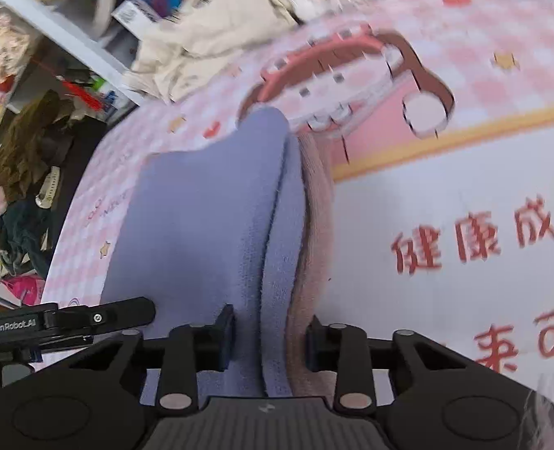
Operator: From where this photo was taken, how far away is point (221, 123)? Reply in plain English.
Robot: The depth is 13.2 inches.
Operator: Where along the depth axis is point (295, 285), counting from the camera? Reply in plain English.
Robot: About 4.9 inches from the camera.
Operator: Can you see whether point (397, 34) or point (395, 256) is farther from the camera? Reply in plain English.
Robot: Point (397, 34), by depth.
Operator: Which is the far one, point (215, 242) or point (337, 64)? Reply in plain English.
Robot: Point (337, 64) is further away.
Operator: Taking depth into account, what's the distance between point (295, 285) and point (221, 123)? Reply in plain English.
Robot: approx 10.4 inches
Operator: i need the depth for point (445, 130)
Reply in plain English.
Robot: Point (445, 130) sits about 7.1 inches away.
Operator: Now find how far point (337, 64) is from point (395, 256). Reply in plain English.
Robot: About 8.3 inches apart.
